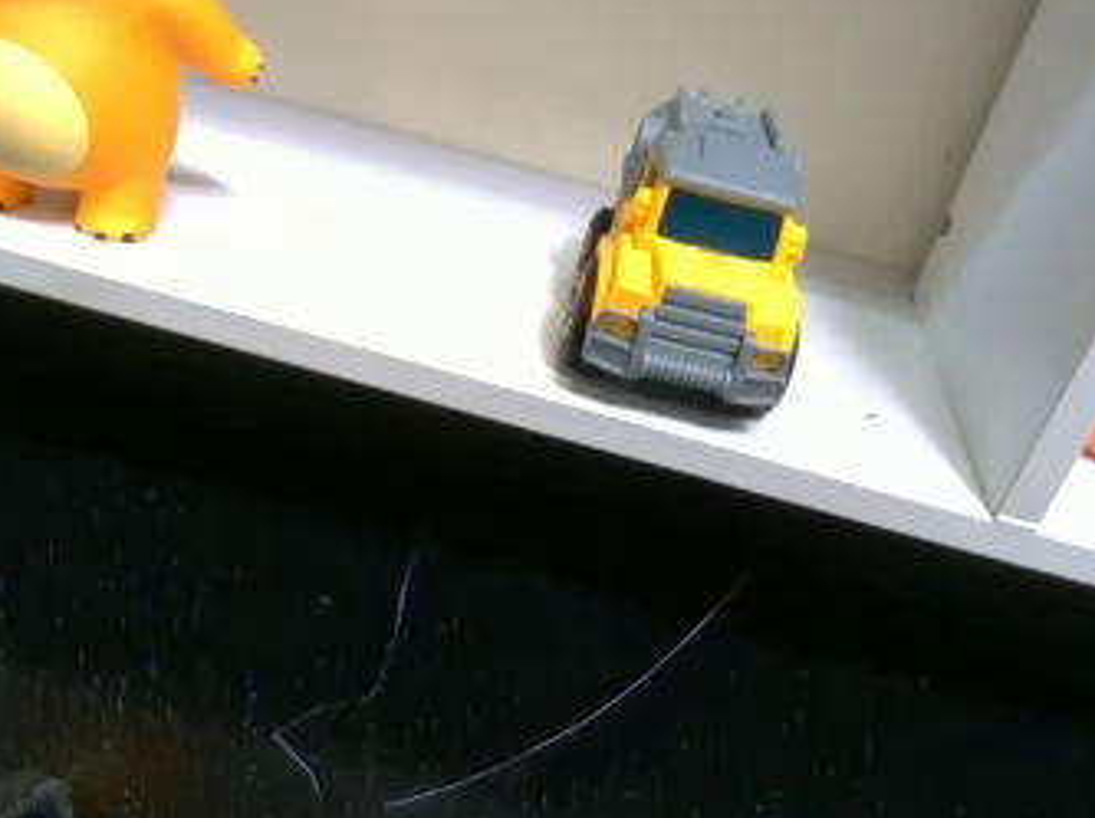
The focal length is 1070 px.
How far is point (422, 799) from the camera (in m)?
0.293
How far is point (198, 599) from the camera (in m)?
0.339
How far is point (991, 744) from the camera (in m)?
0.363
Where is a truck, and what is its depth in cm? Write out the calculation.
Location: (698, 248)
Endpoints: (669, 387), (740, 103)
Size in the image = sqrt((740 - 669)^2 + (387 - 103)^2) = 293 px
Actual size ≈ 7.9 cm
Distance from the camera = focal length * actual size / size in the image = 1070 * 7.9 / 293 = 28.8 cm
